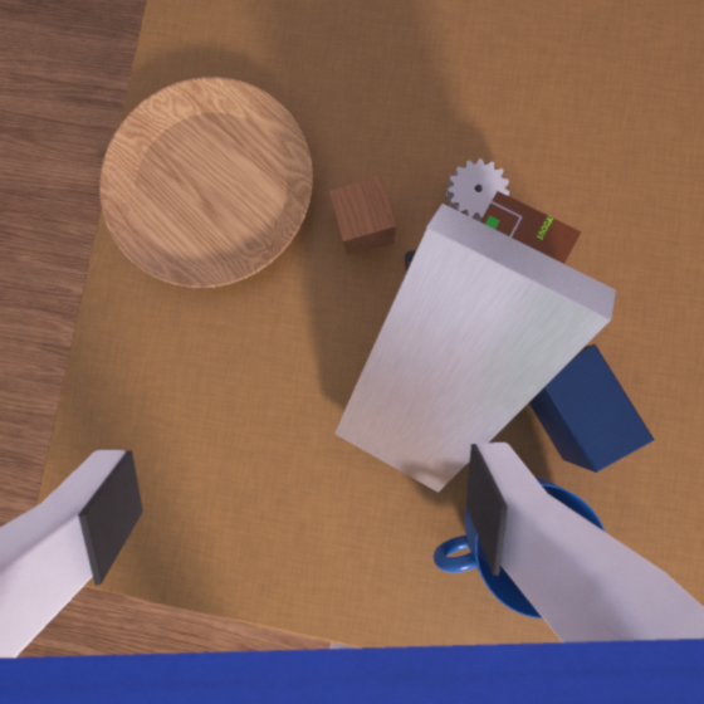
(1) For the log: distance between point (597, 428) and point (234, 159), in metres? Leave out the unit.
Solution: 0.367
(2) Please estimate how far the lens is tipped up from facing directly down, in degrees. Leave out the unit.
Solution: 6
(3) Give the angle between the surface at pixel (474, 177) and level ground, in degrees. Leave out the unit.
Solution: 1
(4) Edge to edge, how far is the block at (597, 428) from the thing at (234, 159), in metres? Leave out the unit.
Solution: 0.218
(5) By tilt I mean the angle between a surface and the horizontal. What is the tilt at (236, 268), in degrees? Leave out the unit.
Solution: 29
